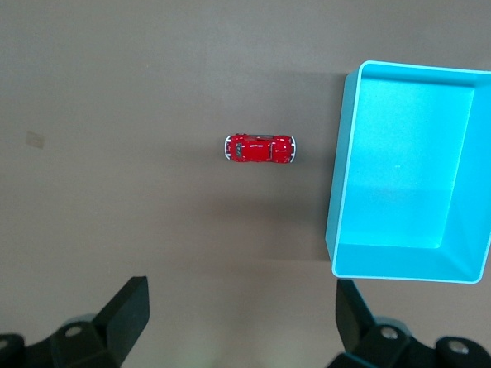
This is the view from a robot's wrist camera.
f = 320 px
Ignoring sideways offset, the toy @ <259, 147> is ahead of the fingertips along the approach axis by 33.9 centimetres.
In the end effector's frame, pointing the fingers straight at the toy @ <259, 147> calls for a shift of 0.3 centimetres right and 5.7 centimetres up.
